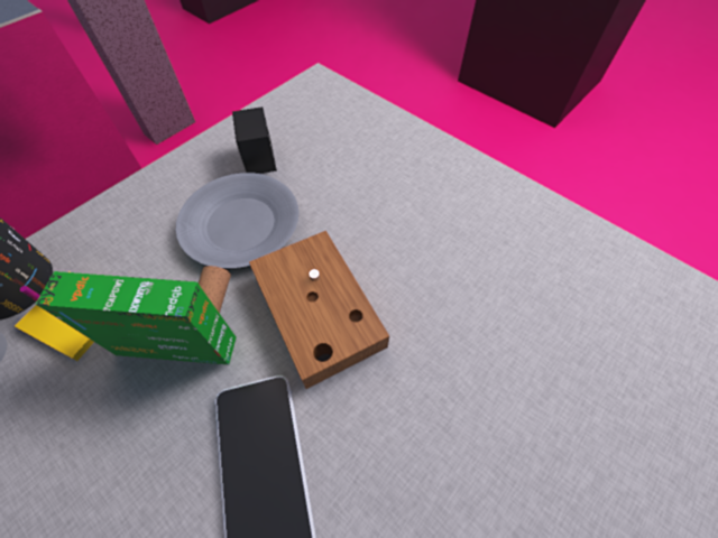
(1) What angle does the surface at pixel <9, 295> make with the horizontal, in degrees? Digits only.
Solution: 88
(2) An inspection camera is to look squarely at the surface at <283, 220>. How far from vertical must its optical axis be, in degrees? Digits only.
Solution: 23
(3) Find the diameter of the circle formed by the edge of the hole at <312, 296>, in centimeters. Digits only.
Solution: 1.3
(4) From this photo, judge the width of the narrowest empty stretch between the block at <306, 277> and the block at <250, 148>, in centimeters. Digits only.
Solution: 14.7
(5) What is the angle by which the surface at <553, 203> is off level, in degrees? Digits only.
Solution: 0
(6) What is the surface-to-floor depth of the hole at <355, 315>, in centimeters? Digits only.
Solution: 1.2
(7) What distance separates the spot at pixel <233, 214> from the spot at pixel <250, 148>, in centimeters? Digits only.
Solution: 8.7
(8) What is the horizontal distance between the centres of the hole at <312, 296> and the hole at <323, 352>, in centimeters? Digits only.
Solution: 6.1
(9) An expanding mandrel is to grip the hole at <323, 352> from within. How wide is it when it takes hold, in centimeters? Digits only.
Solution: 1.9
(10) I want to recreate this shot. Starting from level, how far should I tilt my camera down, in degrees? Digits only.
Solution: 58
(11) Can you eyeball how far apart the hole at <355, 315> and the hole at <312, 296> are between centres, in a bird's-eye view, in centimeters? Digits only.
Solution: 5.0
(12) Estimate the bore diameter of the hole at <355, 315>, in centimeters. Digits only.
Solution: 1.4
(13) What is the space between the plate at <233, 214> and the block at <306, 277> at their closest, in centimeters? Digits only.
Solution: 0.5
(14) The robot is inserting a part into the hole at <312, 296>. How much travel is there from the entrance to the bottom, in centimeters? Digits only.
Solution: 0.8
